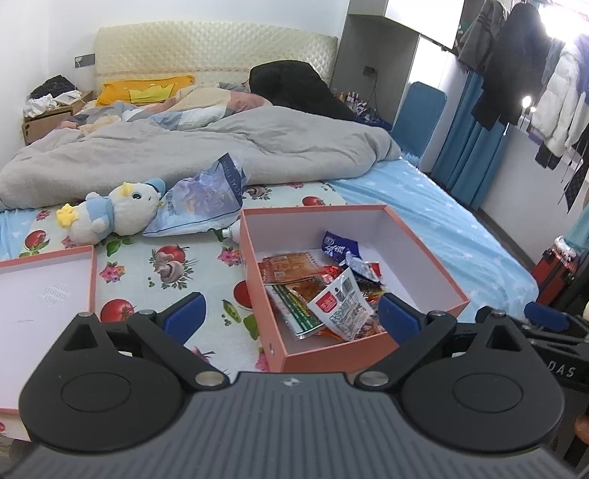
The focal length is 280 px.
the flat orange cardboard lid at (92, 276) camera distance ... 42 cm.
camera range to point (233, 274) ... 54 cm.
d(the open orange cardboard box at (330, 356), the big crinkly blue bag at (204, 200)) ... 41 cm.
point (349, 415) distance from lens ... 5 cm.
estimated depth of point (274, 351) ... 34 cm.
